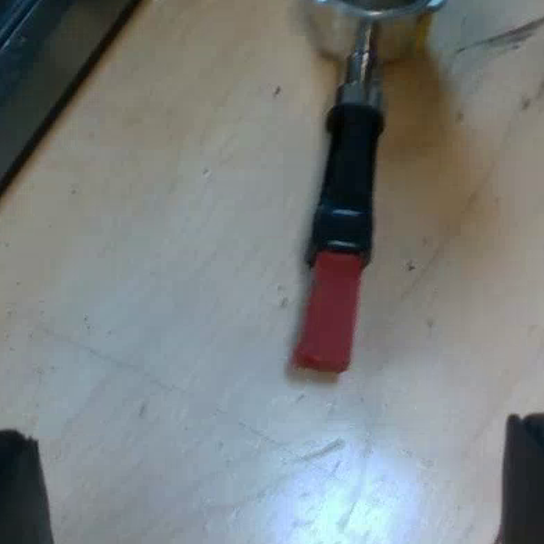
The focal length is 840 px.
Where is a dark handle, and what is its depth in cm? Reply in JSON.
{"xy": [344, 211], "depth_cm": 34.0}
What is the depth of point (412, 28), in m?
0.369
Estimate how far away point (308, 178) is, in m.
0.377
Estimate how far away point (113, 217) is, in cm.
36.9
